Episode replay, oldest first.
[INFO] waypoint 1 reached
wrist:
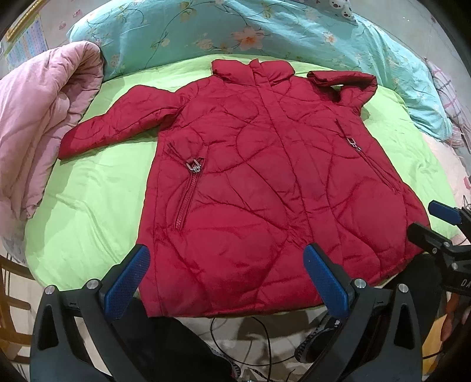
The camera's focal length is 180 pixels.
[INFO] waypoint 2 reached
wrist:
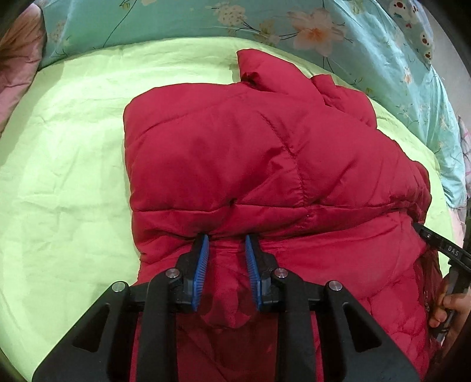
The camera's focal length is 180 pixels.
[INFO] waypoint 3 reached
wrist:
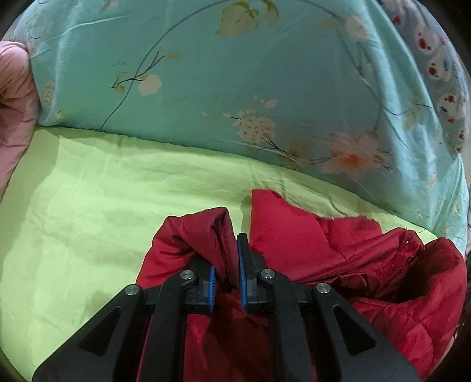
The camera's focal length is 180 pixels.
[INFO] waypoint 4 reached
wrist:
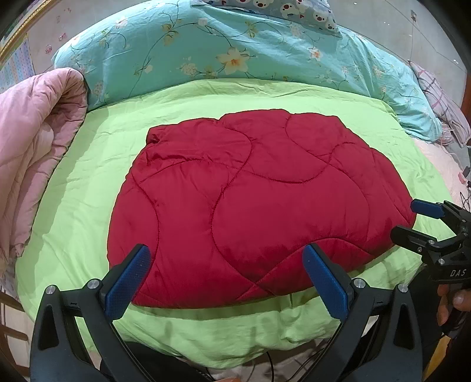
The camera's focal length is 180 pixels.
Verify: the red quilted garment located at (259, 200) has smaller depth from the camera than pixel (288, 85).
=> yes
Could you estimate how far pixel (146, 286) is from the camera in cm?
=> 16.8
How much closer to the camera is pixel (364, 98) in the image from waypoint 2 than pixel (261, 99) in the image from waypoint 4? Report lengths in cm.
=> 32.8
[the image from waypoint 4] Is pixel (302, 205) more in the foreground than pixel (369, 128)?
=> yes
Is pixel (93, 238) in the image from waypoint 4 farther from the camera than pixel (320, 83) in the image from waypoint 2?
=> yes
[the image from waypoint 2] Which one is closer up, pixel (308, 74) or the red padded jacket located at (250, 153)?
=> red padded jacket located at (250, 153)
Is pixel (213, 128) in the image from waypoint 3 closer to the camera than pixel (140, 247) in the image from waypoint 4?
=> no
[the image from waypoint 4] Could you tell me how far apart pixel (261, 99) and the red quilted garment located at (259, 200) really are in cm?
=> 48.1
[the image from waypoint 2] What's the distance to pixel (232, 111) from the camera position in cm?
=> 10.9
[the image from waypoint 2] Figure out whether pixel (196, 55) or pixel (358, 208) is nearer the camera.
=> pixel (358, 208)
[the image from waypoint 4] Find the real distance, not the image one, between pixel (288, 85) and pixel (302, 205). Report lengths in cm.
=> 56.9
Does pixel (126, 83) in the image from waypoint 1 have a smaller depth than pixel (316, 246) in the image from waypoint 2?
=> no
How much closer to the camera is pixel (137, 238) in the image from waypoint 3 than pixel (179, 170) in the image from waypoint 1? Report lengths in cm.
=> 12.9
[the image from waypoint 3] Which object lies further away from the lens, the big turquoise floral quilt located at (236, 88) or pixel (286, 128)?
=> pixel (286, 128)
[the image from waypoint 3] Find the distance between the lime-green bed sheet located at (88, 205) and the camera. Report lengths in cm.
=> 18.2
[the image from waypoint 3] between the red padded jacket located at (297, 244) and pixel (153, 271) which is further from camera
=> red padded jacket located at (297, 244)
